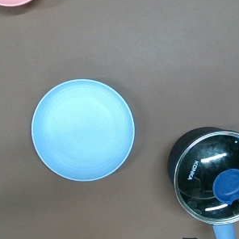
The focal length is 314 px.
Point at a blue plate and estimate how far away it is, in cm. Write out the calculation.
Location: (82, 131)
Edges: (31, 130), (135, 130)
Size in pixels = 135 - 31 = 104 px
Actual size ≈ 20.0 cm
Depth = focal length * actual size / size in pixels = 314 * 20.0 / 104 = 60.4 cm
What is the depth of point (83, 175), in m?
0.620
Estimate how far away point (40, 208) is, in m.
0.653
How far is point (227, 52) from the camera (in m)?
0.605
